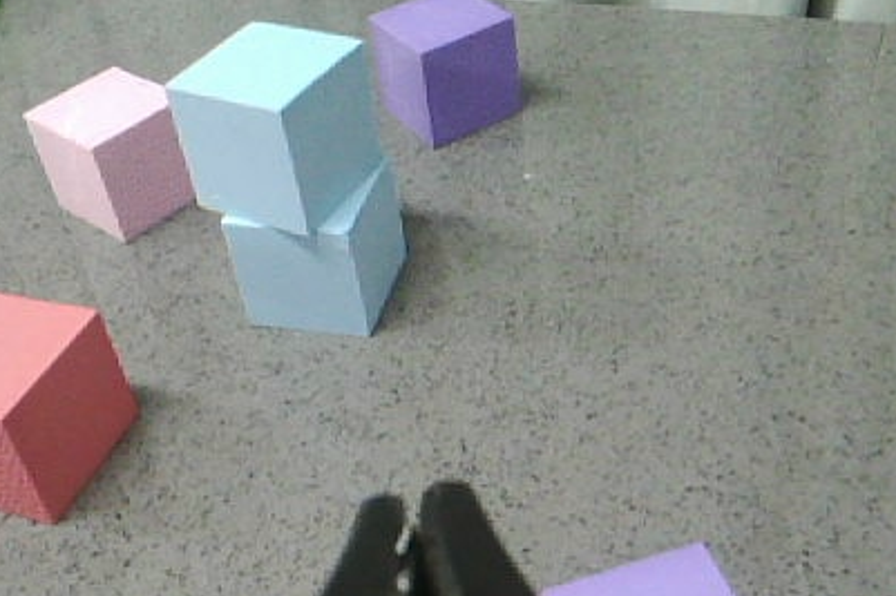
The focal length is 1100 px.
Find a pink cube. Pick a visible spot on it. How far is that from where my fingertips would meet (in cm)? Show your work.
Where the fingertips would meet: pixel (437, 575), depth ≈ 11.7 cm
Pink cube: pixel (106, 137), depth ≈ 54.3 cm
Ahead = object depth - fingertip depth = 54.3 - 11.7 = 42.6 cm
Right of the fingertips ≈ -15.2 cm
Down from the fingertips ≈ -9.9 cm
Distance = √(ahead² + right² + down²) = √(42.6² + (-15.2)² + (-9.9)²) = 46.3 cm
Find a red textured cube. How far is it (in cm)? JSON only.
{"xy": [10, 405], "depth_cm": 40.0}
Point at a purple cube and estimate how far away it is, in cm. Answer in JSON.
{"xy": [448, 63], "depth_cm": 58.4}
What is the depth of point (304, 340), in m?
0.498
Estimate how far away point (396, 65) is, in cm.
60.3
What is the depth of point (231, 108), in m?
0.429
